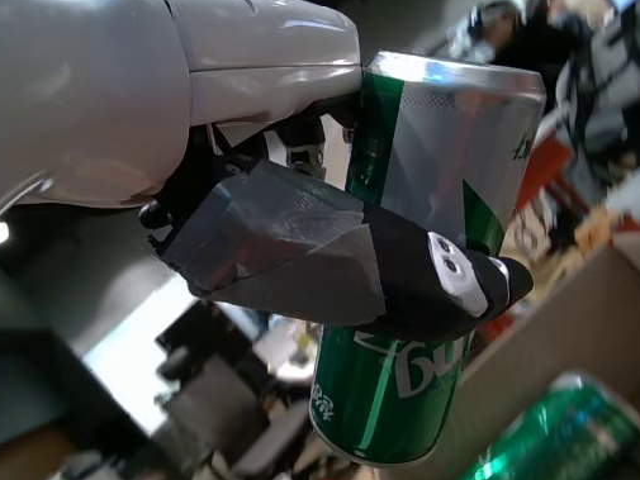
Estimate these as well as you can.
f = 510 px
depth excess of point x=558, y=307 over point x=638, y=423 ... 53 millimeters
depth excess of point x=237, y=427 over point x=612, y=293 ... 2512 millimeters
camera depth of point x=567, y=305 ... 348 millimeters
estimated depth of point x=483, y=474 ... 309 millimeters
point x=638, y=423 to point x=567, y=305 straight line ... 83 millimeters
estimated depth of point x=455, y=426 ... 345 millimeters
